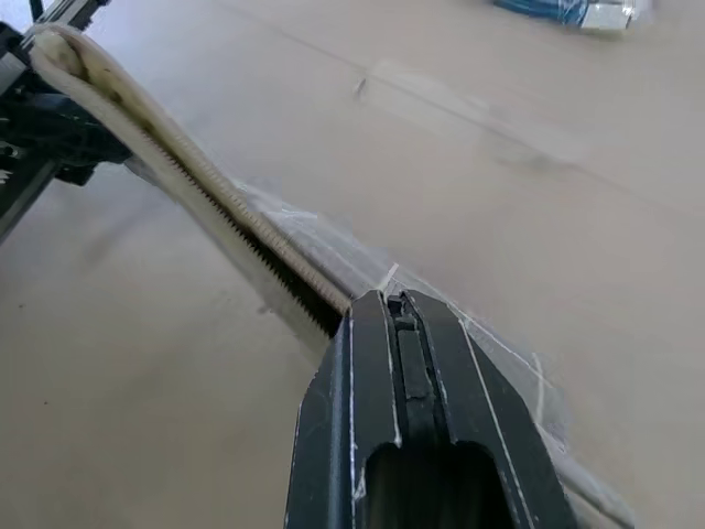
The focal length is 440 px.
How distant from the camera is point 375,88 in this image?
34.8 centimetres

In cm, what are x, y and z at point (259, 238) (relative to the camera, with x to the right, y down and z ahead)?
(-2.2, -0.6, 10.9)

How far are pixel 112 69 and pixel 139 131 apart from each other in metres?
0.018

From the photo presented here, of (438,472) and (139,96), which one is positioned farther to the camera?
(139,96)

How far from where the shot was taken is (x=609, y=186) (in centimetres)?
28.7

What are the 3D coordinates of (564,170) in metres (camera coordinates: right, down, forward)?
(0.150, -0.064, 0.295)

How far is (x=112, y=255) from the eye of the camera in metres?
0.254

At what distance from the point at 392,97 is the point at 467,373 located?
313 mm

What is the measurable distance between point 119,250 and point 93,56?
0.164 meters

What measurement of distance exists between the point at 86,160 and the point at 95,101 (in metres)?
0.073

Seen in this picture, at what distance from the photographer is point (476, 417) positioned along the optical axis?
0.060 metres

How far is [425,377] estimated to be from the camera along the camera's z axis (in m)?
0.066

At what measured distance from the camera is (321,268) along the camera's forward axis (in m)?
0.099

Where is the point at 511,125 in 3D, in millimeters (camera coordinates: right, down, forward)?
(123, -103, 322)

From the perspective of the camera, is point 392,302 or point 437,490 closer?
point 437,490

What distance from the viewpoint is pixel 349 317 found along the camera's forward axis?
7.9 cm

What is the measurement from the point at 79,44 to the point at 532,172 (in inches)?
10.54

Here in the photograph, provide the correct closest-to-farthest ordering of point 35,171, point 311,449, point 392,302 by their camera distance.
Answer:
point 311,449 → point 392,302 → point 35,171

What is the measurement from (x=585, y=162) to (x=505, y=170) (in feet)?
0.192

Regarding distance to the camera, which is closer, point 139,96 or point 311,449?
point 311,449

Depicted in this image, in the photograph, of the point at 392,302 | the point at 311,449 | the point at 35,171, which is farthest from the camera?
the point at 35,171

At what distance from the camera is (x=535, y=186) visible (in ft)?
0.941

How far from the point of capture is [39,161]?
180 mm
